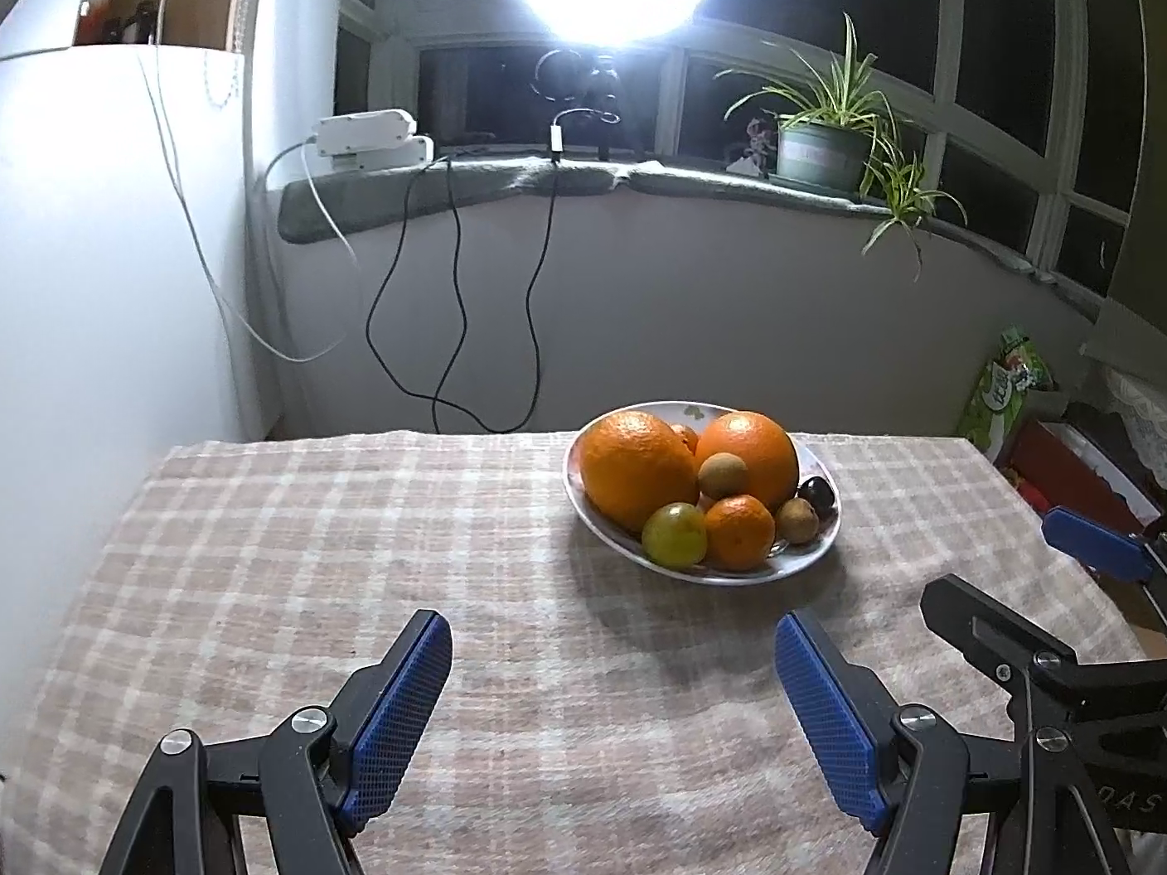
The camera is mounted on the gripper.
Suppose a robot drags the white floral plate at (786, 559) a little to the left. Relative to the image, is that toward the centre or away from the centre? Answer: Toward the centre
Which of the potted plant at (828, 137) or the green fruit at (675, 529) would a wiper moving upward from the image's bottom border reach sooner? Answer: The green fruit
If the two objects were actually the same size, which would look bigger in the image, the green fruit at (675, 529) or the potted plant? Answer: The green fruit
